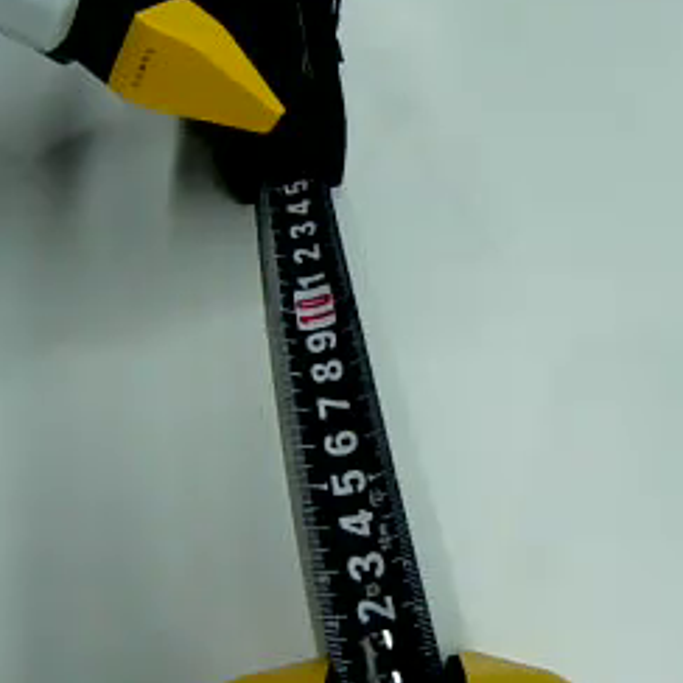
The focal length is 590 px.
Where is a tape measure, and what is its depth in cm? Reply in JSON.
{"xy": [370, 606], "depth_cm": 11.5}
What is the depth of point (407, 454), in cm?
14.9
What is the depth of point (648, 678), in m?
0.120
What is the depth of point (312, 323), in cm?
14.7
